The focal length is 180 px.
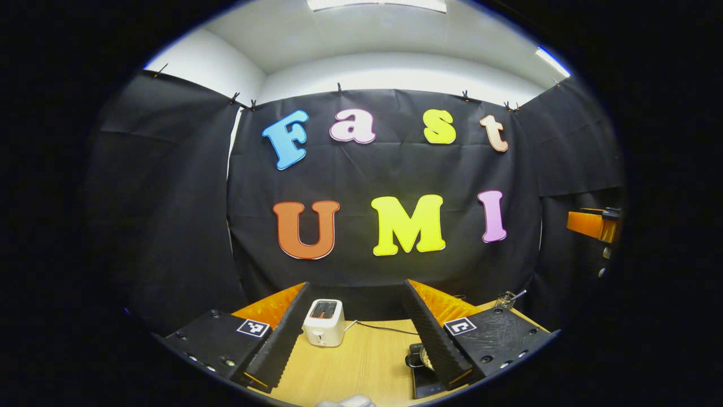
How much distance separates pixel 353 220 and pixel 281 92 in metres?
1.184

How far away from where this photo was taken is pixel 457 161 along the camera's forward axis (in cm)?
75.6

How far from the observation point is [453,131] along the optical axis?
30.41 inches

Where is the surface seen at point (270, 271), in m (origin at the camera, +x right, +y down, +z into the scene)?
(-0.427, 0.345, 0.738)

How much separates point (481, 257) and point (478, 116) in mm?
891

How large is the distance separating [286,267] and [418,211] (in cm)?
66.0

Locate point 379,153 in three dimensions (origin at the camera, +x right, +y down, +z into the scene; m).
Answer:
(0.087, -0.272, 0.771)

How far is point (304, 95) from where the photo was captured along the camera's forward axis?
821 mm

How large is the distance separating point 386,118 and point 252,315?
932 millimetres

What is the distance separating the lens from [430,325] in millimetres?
69

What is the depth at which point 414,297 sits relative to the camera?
0.105 metres

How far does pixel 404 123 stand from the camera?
0.781 m

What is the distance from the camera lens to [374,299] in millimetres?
718

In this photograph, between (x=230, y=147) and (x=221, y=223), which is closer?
(x=221, y=223)

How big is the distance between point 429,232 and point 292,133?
83.7 centimetres

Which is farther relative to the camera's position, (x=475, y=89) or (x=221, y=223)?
(x=475, y=89)

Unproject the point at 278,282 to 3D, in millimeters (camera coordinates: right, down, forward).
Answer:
(-390, 407, 734)

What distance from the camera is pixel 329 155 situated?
0.777 meters

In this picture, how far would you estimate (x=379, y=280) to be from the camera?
72.5cm

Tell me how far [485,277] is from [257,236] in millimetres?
1169
